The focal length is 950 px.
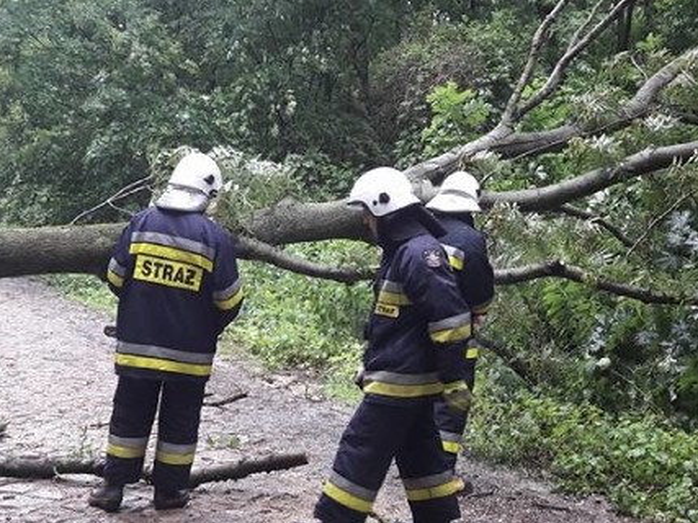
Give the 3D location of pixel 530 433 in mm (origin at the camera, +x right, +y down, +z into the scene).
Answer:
(1287, 1225, 6749)

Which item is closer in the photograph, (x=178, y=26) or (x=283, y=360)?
(x=283, y=360)

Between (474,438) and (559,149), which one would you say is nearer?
(474,438)

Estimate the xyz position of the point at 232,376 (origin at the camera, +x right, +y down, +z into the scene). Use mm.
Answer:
(-1171, 1162, 9517)

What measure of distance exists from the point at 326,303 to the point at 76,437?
17.0ft

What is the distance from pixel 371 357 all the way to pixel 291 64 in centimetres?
1329

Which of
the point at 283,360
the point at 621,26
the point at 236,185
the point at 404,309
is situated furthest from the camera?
the point at 621,26

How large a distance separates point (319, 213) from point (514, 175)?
2786 millimetres

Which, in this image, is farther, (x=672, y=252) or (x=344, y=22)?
(x=344, y=22)

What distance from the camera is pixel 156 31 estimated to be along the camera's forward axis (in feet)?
55.5

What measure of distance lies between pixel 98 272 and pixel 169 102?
36.4ft

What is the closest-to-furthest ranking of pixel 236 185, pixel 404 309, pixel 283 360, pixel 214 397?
pixel 404 309
pixel 236 185
pixel 214 397
pixel 283 360

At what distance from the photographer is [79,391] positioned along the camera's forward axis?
8094 mm

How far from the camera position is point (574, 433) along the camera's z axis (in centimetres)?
666

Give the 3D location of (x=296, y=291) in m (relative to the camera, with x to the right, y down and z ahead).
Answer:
(-0.72, 0.41, 12.93)

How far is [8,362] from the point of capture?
9.28m

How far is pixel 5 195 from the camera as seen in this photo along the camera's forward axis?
65.9 feet

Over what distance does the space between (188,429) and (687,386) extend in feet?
13.5

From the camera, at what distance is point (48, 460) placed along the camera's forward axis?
17.9ft

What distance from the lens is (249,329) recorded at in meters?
11.6

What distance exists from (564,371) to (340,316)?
3673mm

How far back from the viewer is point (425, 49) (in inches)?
632

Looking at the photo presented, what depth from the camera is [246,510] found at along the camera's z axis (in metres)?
5.10
